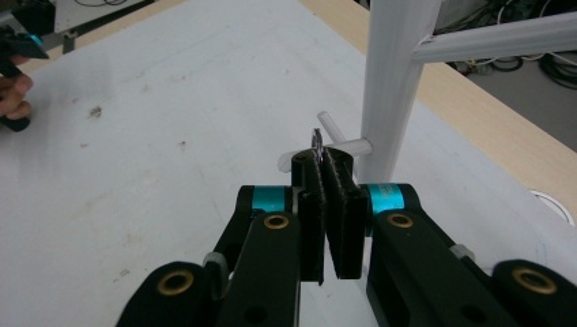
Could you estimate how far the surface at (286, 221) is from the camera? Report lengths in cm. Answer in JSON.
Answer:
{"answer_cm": 7.1}
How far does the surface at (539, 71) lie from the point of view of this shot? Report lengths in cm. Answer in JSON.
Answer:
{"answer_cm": 121.7}
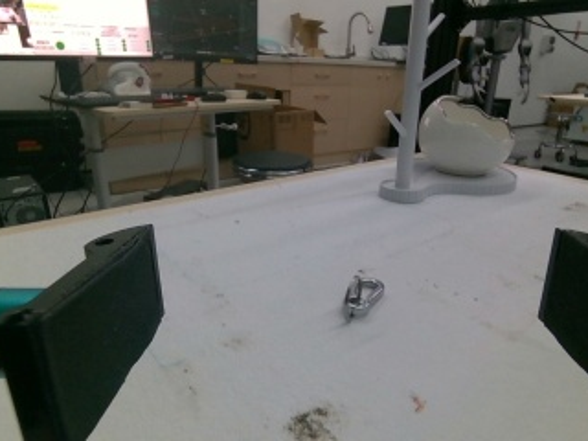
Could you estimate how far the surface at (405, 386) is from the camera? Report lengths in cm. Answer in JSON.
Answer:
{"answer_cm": 20.8}
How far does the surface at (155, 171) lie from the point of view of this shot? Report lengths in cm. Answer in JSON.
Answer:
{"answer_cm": 208.9}
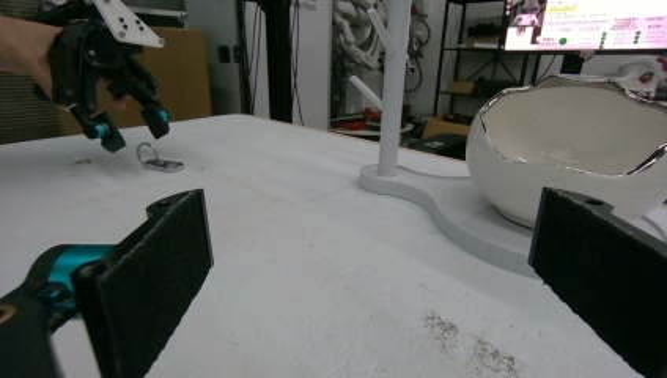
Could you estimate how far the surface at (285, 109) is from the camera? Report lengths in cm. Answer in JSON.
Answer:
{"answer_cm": 169.9}
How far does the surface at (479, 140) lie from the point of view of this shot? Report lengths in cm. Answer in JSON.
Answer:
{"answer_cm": 25.4}
